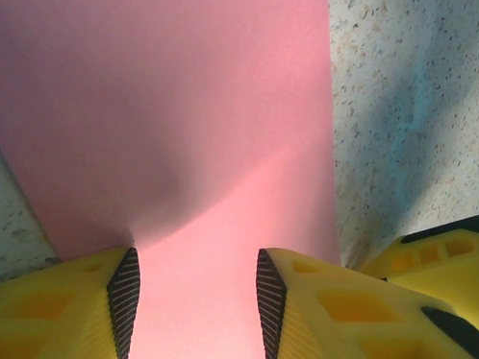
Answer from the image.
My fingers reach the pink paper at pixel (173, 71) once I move 0.2 inches to the left, 1.8 inches up and 0.5 inches forward.
